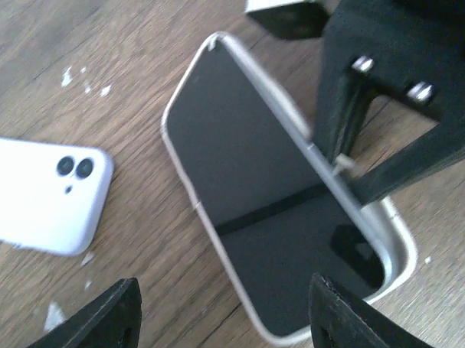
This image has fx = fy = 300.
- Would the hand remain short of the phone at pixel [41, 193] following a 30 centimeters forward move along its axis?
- no
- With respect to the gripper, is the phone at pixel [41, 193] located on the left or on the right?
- Hmm, left.
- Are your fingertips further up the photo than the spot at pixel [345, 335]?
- Yes.
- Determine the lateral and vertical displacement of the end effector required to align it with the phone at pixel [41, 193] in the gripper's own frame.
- Go 13.1 centimeters left and 2.3 centimeters down.
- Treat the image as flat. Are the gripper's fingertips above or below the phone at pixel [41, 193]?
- In the image, the gripper's fingertips are below the phone at pixel [41, 193].
